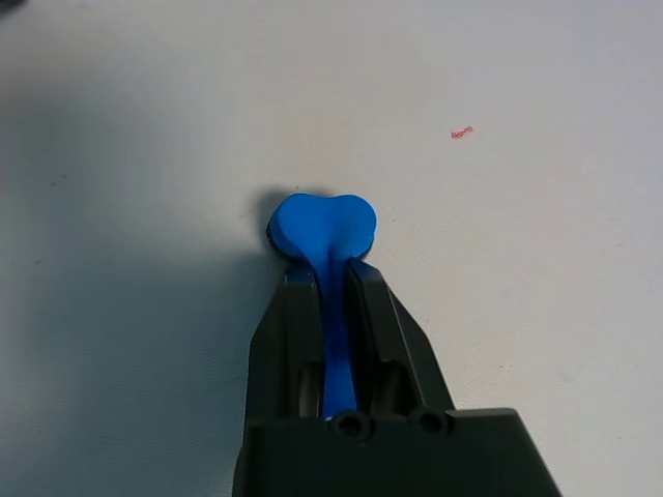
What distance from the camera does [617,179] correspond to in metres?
0.165

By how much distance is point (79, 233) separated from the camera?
13.7cm

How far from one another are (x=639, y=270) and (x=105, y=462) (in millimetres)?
204

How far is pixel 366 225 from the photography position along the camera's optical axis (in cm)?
13.0

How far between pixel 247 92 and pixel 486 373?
0.443ft

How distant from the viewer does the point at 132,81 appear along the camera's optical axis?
0.485ft

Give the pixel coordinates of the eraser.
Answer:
(322,231)

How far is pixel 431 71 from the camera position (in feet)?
0.532

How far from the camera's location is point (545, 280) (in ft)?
0.507

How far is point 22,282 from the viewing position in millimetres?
132

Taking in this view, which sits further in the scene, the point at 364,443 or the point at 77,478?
the point at 77,478

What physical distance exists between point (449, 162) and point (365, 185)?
0.114 ft

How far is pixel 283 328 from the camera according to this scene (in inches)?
3.79

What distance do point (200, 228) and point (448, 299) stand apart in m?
0.092

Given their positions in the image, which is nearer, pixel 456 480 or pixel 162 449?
pixel 456 480

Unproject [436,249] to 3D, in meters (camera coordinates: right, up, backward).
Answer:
(0.041, 0.000, -0.151)

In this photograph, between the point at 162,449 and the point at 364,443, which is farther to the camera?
the point at 162,449

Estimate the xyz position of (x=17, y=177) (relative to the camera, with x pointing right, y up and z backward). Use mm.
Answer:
(-105, 24, -137)
